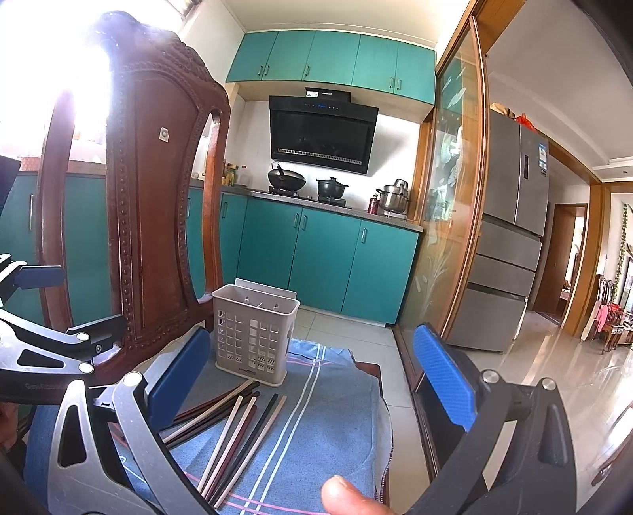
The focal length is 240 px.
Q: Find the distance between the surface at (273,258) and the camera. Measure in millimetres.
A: Roughly 1730 mm.
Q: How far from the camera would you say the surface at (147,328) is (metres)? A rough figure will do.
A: Roughly 0.30 m.
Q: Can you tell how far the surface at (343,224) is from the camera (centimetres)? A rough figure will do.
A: Roughly 161 cm.
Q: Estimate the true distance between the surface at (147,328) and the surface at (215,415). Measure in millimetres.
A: Roughly 165 mm.
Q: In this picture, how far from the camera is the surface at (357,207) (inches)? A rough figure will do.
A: Roughly 80 in.
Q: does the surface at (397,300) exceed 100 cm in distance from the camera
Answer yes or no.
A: Yes.
